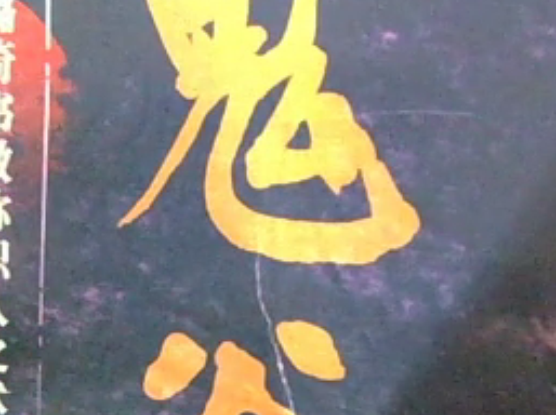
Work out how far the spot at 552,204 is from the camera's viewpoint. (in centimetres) It's 7.0 centimetres away.
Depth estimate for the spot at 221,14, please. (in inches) Looks like 3.5 inches.
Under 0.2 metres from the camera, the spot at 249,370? yes
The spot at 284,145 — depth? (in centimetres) 8.5 centimetres.
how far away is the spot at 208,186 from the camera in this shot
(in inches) It's roughly 3.5 inches from the lens.
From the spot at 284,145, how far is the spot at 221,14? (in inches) The distance is about 0.6 inches.
